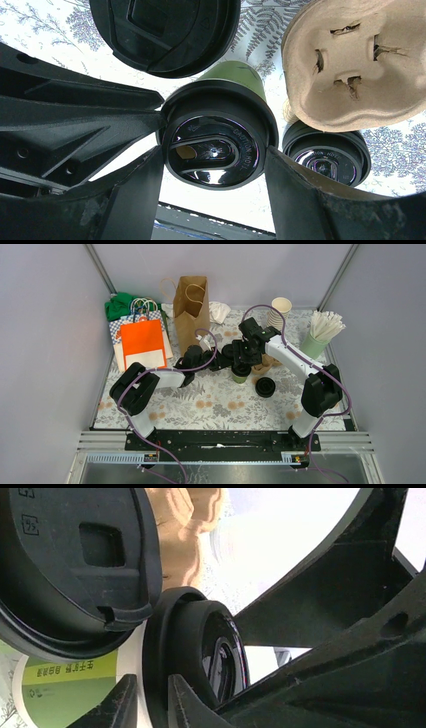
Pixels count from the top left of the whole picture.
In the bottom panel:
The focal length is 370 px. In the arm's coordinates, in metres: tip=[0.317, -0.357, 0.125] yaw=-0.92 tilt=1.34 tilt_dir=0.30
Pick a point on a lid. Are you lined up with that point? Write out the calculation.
Lid: at (197, 669)
Going straight down, the gripper lands at: (153, 676)
Offset right in the picture ≈ 0.012 m
Offset up in the picture ≈ 0.004 m
Picture right, in the arm's axes = (cos(yaw), sin(yaw)) = (cos(-0.92), sin(-0.92)) = (0.606, -0.796)
Picture up, in the arm's axes = (-sin(yaw), cos(yaw)) = (0.796, 0.606)
Move = offset right × picture right + offset up × picture up = 0.012 × (0.606, -0.796) + 0.004 × (0.796, 0.606) = (0.010, -0.007) m
New position = tip + move = (0.317, -0.357) + (0.010, -0.007) = (0.327, -0.364) m
Length of the move = √(0.010² + (-0.007)²) = 0.012 m
Lined up (within 0.02 m)? 0.012 < 0.02, so yes
